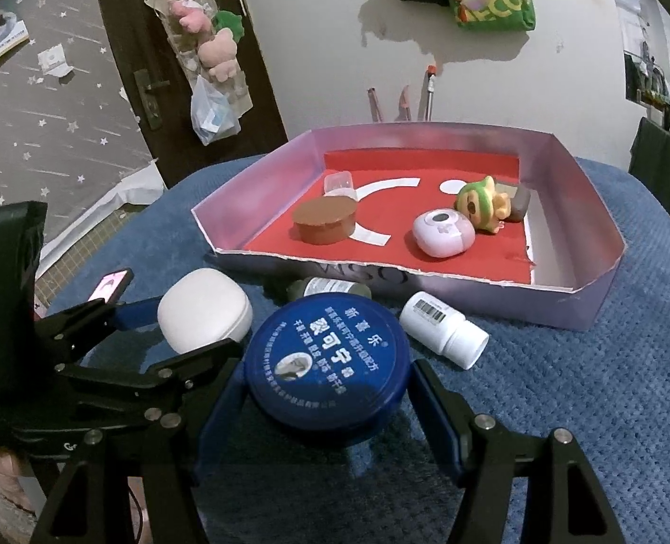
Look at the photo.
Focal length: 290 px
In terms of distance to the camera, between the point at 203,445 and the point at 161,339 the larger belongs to the point at 161,339.
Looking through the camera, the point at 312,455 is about 12.6 cm away.
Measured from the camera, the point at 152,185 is 82.5 cm away.
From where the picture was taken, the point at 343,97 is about 124.7 cm away.
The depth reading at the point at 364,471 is 11.5 cm.
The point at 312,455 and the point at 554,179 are 33.0 cm apart.
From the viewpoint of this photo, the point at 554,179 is 23.4 cm away.
